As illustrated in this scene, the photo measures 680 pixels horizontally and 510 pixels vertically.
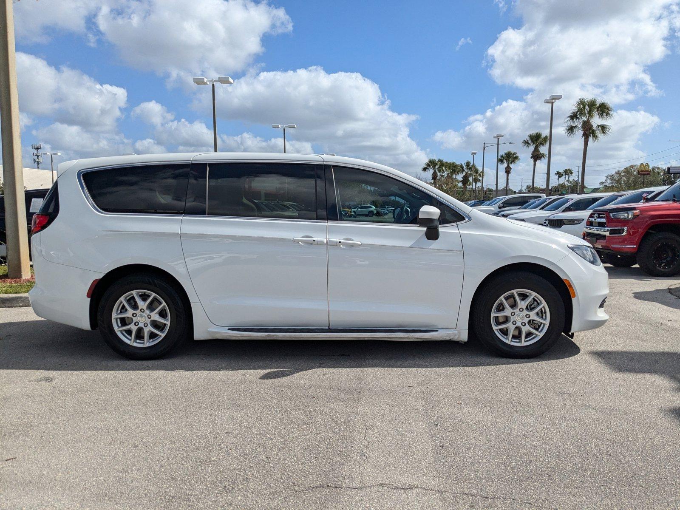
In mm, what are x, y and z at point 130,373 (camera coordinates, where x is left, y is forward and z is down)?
(1750, 4320, 988)

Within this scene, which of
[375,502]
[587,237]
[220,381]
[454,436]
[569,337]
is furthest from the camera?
[587,237]

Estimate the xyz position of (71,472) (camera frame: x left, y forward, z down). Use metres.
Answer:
(1.42, 2.74, 1.15)

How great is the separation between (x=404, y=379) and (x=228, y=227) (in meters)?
1.96

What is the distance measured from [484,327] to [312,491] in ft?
8.09

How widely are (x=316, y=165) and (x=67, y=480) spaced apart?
9.91ft

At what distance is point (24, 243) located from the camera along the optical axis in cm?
855

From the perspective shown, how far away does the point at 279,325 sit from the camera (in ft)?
14.9

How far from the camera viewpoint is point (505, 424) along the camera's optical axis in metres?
3.29

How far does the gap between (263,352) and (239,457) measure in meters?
2.00

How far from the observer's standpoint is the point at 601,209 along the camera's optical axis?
9.95 meters

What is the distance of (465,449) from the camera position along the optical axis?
298 cm

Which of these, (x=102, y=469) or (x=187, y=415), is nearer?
(x=102, y=469)

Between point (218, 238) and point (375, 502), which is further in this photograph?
point (218, 238)

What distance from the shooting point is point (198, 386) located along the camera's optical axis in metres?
3.98

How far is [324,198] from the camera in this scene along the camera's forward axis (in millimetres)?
4555

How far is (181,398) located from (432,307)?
7.07 ft

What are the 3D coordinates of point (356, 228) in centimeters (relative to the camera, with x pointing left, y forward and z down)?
(-14, 445, -23)

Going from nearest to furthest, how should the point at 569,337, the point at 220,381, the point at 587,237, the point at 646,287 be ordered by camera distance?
the point at 220,381, the point at 569,337, the point at 646,287, the point at 587,237

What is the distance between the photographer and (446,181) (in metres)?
56.6

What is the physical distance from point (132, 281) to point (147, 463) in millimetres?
2054

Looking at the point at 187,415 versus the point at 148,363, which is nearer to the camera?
the point at 187,415

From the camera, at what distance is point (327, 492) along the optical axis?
8.38ft
